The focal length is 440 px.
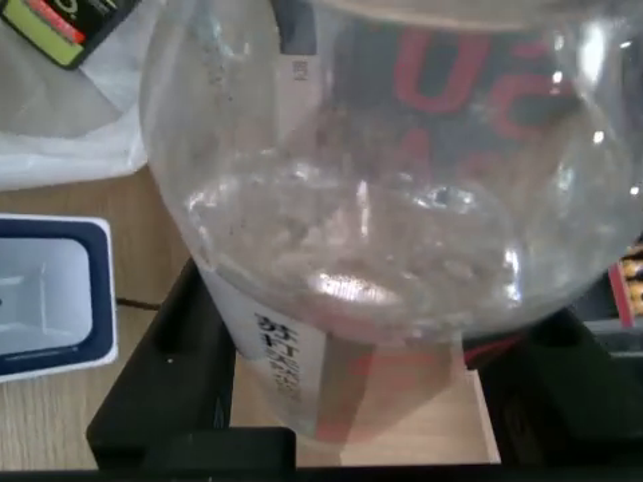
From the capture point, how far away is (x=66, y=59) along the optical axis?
0.331m

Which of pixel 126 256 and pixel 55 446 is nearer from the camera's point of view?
pixel 55 446

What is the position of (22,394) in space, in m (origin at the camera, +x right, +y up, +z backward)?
(-0.200, -0.102, -0.282)

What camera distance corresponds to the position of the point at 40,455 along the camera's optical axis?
0.940ft

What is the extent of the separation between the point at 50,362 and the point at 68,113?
20.0 cm

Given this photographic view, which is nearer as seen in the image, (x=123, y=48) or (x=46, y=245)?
(x=46, y=245)

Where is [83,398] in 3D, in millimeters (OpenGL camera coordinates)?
(-175, -116, -314)

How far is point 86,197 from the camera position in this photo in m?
0.341

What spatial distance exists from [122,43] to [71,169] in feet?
0.511

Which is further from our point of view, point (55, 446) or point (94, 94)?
point (94, 94)

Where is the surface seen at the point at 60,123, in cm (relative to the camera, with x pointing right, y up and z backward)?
(-20.2, 9.1, -32.8)

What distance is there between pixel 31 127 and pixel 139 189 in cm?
9.5

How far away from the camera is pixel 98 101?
0.357 m

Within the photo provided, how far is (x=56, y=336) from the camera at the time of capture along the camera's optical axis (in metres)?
0.247

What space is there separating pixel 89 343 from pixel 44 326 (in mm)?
27

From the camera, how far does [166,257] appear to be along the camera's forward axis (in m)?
0.394

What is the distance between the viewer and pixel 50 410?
0.295 metres

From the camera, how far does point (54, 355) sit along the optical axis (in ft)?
0.796

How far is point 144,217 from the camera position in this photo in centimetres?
38.1

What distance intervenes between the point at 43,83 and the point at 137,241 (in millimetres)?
142

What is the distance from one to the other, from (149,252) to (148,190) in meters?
0.057
